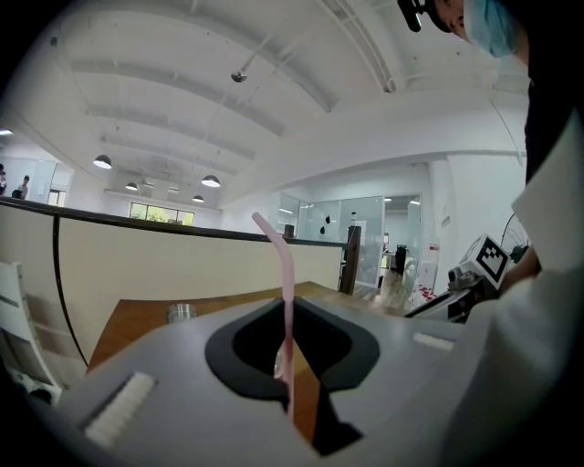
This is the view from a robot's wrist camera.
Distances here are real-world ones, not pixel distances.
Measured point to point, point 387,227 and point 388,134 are 13 feet apart.
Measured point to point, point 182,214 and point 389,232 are 26 feet apart.
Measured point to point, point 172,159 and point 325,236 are 20 feet apart.
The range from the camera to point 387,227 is 15 feet.
